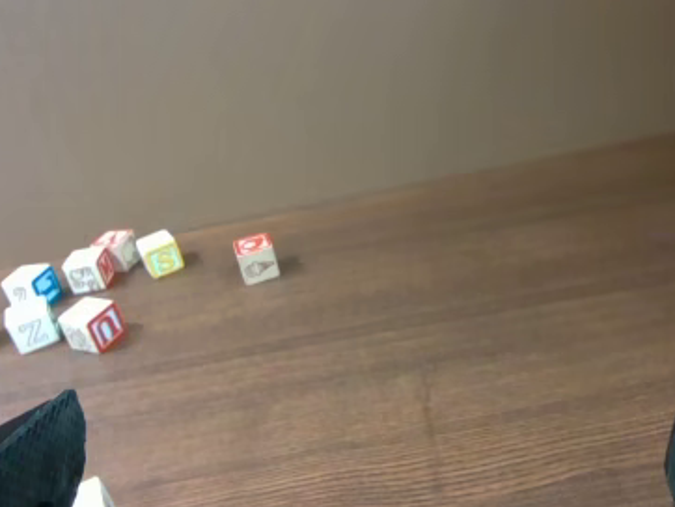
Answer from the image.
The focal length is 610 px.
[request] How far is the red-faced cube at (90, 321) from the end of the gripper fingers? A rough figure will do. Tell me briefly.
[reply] About 41 centimeters.
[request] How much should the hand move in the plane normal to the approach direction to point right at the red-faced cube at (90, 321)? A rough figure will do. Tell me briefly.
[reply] You'd move 21 centimeters to the left and 19 centimeters down.
